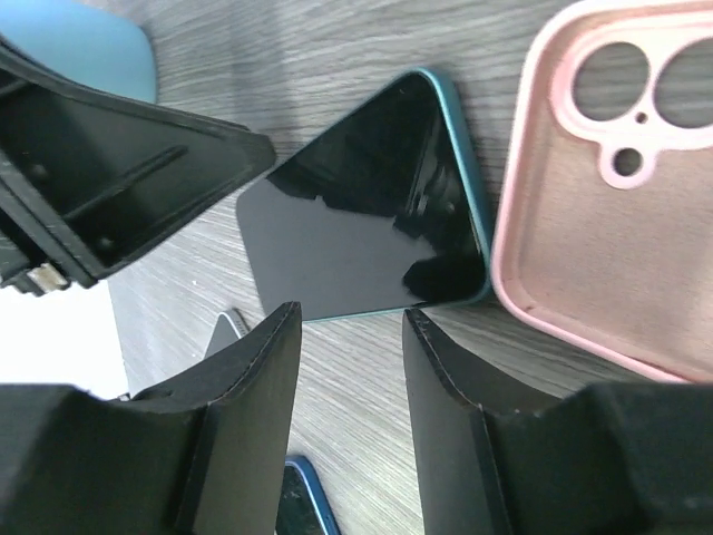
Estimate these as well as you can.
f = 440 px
what is the distance from camera to the surface at 340,329 minus the distance to the surface at 62,236
(Unit: mm)
=> 57 mm
how about the pink phone case seen at 602,212, is it farther than 60 mm from the camera
Return a boolean.
=> true
Measured from the camera, is the surface at 427,119 farther than the surface at 150,194? Return a boolean.
=> false
Depth reading at the surface at 459,264? (Unit: mm)
=> 129 mm
